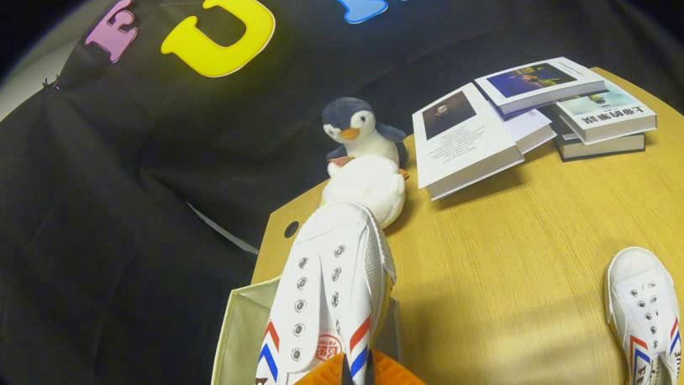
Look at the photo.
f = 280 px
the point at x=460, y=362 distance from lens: 0.249 meters
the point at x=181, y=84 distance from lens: 0.671 meters
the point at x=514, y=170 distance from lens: 0.393 meters
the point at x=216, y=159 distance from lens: 0.865 meters
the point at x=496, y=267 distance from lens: 0.310 meters
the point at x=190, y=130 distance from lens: 0.785 meters
